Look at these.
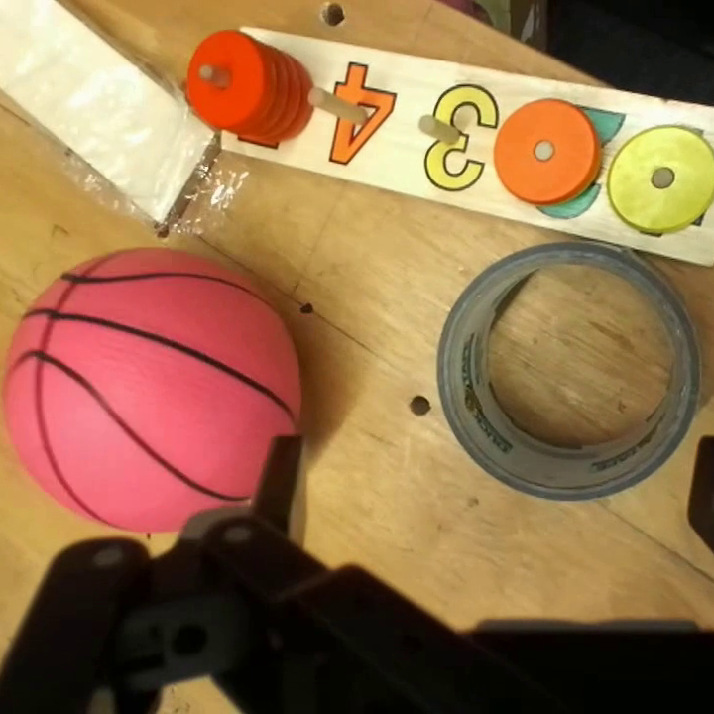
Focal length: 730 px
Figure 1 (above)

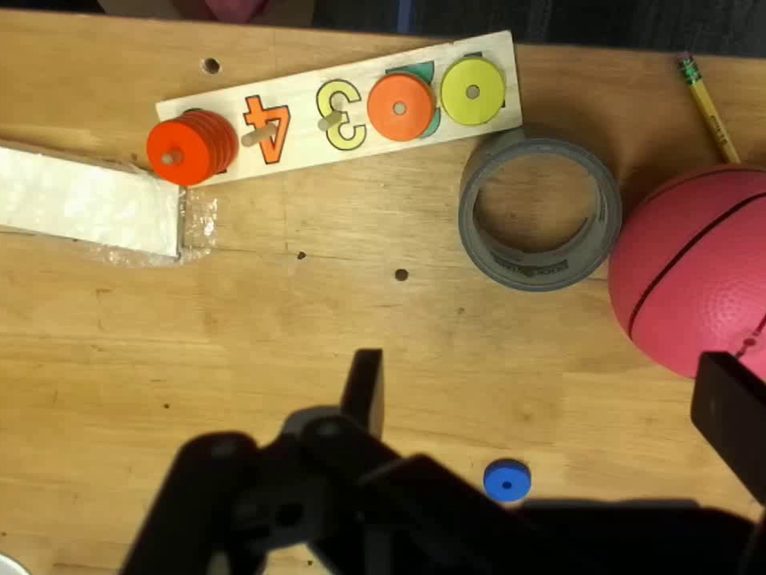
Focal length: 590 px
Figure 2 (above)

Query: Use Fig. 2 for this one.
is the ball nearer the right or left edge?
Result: right
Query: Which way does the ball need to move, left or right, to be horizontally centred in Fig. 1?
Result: right
